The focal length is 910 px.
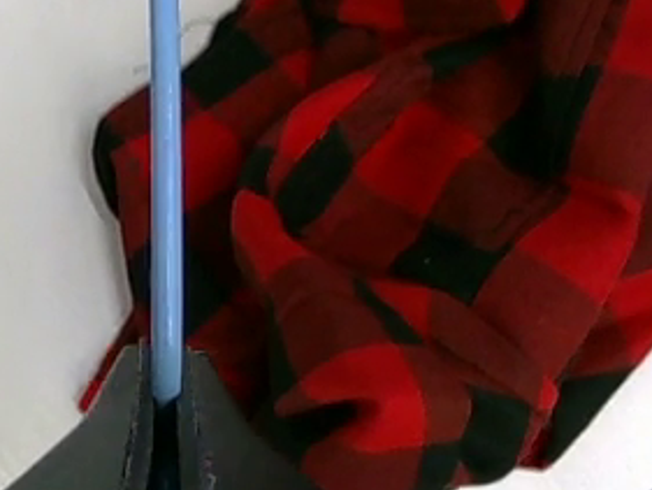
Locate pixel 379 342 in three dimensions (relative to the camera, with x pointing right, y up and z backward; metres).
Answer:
(0.015, -0.030, -0.283)

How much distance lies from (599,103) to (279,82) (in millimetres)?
134

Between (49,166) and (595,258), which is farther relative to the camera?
(49,166)

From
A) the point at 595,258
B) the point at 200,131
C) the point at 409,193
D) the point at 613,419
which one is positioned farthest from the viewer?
the point at 613,419

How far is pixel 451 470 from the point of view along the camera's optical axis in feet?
0.965

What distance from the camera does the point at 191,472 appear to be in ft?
0.301

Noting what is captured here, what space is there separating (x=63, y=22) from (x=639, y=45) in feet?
0.765

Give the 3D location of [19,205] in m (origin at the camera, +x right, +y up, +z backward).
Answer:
(-0.132, 0.017, -0.376)

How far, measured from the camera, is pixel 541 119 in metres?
0.327

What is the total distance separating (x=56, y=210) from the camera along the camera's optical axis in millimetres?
379

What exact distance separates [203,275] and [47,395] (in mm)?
84

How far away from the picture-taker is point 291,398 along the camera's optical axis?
284 millimetres

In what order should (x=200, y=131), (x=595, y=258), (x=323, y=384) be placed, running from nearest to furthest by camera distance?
(x=323, y=384)
(x=595, y=258)
(x=200, y=131)

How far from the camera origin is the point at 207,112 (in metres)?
0.381

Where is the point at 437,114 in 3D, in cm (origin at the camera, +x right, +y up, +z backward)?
(4.1, 4.9, -35.5)

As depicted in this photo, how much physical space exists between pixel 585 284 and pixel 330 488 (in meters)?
0.108

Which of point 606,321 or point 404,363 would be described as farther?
point 606,321

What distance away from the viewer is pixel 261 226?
312 mm

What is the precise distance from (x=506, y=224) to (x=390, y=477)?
9.7 centimetres

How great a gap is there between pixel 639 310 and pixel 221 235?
174 mm

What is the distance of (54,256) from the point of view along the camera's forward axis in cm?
37.6

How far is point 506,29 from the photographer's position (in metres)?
0.344

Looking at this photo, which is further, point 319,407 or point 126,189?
point 126,189
